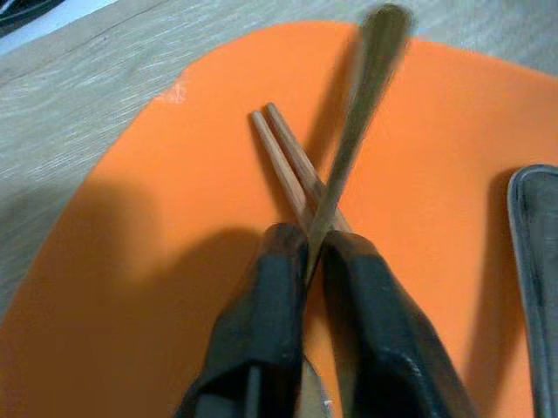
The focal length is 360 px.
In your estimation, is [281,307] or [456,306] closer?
[281,307]

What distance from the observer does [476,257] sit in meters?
0.109

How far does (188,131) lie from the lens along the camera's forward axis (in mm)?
144

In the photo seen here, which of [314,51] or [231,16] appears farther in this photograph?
[231,16]

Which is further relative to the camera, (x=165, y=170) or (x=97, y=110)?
(x=97, y=110)

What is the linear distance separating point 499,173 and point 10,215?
0.186 metres

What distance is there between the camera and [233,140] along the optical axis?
0.460 ft

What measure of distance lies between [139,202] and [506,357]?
127 millimetres

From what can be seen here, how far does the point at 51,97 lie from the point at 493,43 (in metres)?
0.203

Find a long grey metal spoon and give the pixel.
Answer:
(362, 131)

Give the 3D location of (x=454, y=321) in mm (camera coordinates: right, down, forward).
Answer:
(50, 32, 103)

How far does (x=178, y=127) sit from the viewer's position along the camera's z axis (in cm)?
14.5

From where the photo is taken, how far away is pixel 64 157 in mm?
154

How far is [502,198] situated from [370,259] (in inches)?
2.65

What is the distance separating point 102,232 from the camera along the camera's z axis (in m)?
0.127

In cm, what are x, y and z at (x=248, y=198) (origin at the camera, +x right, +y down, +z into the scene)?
(-1.3, -0.5, 12.8)

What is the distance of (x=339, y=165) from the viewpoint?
0.398 feet

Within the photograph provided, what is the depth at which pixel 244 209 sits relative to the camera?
12.7 cm
